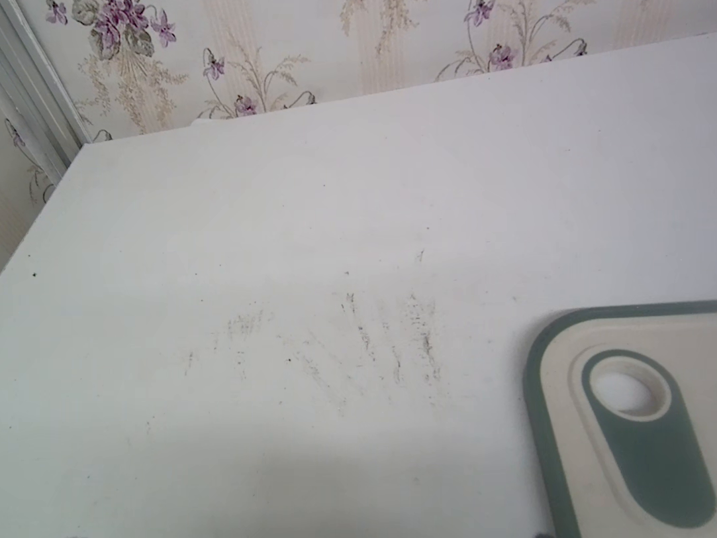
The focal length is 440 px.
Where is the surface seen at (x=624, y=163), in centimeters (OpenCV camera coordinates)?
(16.1, -5.9, 29.9)

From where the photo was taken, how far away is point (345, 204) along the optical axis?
311 millimetres

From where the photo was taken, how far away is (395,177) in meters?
0.32

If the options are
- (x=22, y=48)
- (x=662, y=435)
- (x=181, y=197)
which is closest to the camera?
(x=662, y=435)

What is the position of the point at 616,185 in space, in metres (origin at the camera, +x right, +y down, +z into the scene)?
(0.149, -0.044, 0.284)

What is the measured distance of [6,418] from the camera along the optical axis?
22.1 centimetres

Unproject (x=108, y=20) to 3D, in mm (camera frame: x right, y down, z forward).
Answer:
(-222, -204, 387)

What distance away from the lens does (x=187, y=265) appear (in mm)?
292

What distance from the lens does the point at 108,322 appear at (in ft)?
0.87

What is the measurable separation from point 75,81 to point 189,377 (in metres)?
0.35

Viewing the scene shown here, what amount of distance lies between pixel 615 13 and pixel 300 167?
0.922 feet

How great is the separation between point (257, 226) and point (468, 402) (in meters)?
0.18

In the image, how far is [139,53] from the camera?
40.3 centimetres

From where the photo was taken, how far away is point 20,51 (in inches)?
14.96

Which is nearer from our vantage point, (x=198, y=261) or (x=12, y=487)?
(x=12, y=487)

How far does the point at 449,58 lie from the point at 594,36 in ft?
0.38

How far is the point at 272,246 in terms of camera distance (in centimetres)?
29.2

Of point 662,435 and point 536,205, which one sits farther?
point 536,205

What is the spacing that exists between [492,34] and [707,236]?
0.797 ft

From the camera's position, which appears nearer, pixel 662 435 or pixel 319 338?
pixel 662 435

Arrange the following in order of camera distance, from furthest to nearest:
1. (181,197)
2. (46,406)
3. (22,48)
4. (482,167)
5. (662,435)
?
1. (22,48)
2. (181,197)
3. (482,167)
4. (46,406)
5. (662,435)

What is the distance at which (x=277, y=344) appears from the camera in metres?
0.23

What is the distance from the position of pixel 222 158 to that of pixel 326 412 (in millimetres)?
260
